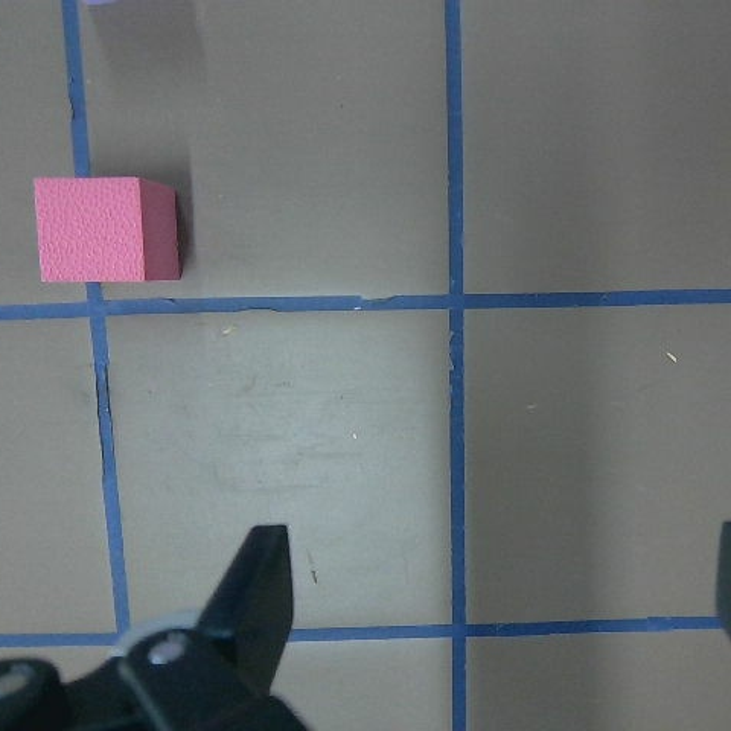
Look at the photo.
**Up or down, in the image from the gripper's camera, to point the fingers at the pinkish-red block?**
Up.

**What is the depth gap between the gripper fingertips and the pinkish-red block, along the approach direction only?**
262 mm.

